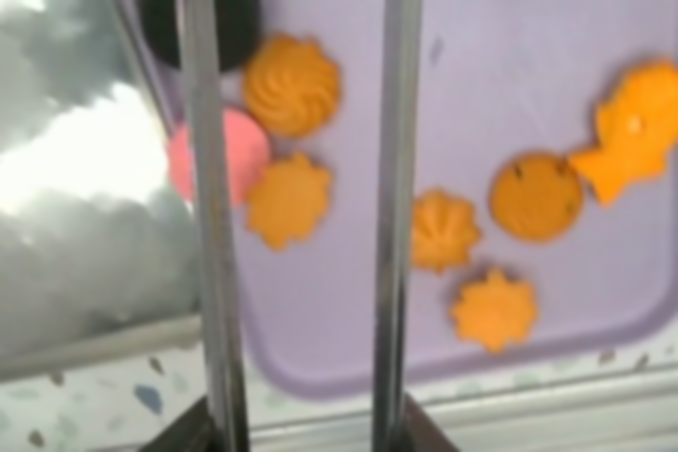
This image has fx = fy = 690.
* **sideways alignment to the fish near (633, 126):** Right 128 mm.
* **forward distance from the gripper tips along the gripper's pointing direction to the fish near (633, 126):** 158 mm.
